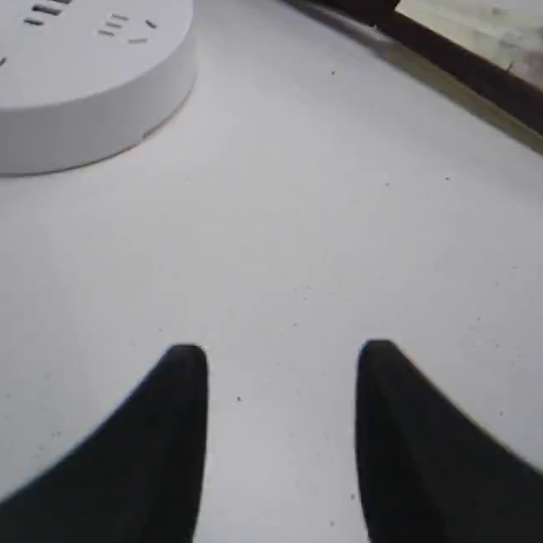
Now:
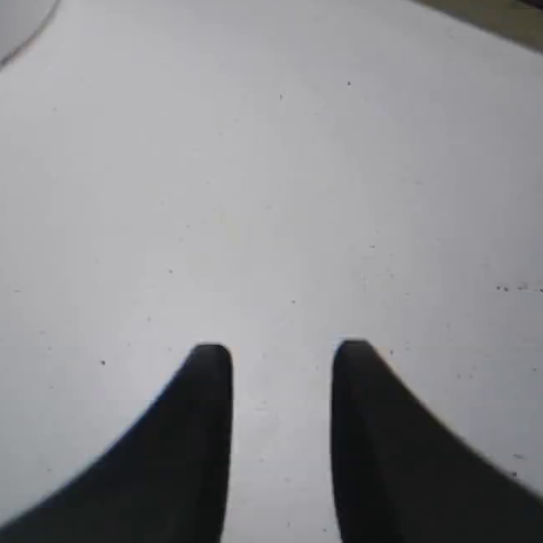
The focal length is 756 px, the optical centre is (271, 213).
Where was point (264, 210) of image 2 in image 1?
[377, 280]
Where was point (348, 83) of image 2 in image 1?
[446, 181]
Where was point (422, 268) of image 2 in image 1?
[523, 342]
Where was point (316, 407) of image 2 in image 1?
hidden
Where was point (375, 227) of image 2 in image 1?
[478, 304]
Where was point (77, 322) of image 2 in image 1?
[213, 361]
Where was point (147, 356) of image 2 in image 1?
[278, 397]
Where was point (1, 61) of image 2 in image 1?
[141, 135]
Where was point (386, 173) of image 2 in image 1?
[485, 258]
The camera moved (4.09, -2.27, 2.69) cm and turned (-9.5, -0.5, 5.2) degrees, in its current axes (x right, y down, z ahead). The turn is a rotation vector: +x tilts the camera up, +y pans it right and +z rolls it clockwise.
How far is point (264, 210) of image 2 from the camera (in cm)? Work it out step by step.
Same point in image 1: (377, 280)
Lens distortion: small
Corrected for the turn = (377, 280) rotated by (9.5, 0.5, -5.2) degrees = (384, 144)
Disparity in x = 384 − 264 = 120 px
Pixels from centre = 384 − 271 = 113 px
Depth = (focal length × move right − pixels from centre × move ahead) / disparity = (756 × 4.09 − 113 × 2.69) / 120 = (3092.04 − 303.97) / 120 = 2788.07 / 120 = 23.2 cm
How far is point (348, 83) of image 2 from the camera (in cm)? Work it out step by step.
Same point in image 1: (446, 181)
Lens distortion: small
Corrected for the turn = (446, 181) rotated by (9.5, 0.5, -5.2) degrees = (448, 37)
Disparity in x = 448 − 348 = 100 px
Pixels from centre = 448 − 271 = 177 px
Depth = (focal length × move right − pixels from centre × move ahead) / disparity = (756 × 4.09 − 177 × 2.69) / 100 = (3092.04 − 476.13) / 100 = 2615.91 / 100 = 26.2 cm
